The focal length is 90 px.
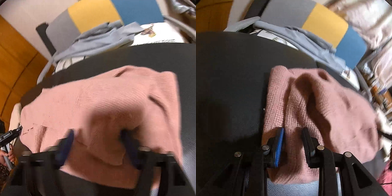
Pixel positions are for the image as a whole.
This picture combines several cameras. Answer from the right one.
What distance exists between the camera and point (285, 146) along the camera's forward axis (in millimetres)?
102

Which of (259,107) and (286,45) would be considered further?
(286,45)

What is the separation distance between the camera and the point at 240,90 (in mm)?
143

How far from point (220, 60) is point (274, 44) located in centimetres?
19.4

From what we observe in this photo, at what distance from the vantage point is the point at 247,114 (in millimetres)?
129

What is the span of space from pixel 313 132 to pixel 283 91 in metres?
0.077

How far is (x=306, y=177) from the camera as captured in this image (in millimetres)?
80

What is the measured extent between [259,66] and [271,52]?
82mm

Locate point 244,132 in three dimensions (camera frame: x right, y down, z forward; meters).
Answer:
(-0.070, 0.048, 0.113)

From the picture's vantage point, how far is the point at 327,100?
130 mm

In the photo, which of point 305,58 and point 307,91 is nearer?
point 307,91

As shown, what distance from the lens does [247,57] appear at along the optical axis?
19.3 cm

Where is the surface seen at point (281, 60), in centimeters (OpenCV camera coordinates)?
(-3.5, -10.6, 24.3)

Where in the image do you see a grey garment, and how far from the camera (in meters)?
(310, 43), 0.584 meters

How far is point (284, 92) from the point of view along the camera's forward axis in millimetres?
146

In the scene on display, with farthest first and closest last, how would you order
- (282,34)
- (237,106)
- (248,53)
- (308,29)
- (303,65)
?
(308,29), (282,34), (303,65), (248,53), (237,106)

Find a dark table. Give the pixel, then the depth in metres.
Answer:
(227, 68), 0.153 metres

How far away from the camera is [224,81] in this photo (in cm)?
13.7

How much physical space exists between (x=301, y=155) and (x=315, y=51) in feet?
2.128

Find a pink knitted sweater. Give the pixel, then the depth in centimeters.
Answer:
[325,102], 12.6 centimeters
